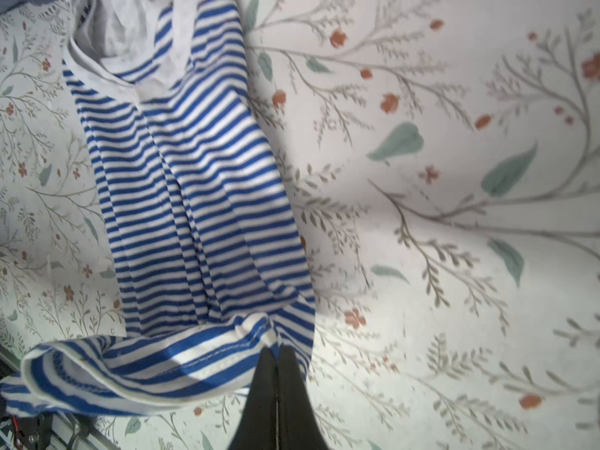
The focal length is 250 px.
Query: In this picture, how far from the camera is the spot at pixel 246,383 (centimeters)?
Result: Its depth is about 13.0 centimeters.
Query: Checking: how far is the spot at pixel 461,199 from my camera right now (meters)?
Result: The camera is 0.163 meters from the spot at pixel 461,199.
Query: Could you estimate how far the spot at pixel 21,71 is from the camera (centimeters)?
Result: I'd say 28.0 centimeters.
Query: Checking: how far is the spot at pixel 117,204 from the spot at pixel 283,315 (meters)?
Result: It comes to 0.182 meters.
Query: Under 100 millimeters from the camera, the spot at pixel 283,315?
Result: No
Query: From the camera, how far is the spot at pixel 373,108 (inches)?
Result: I'd say 6.8 inches.
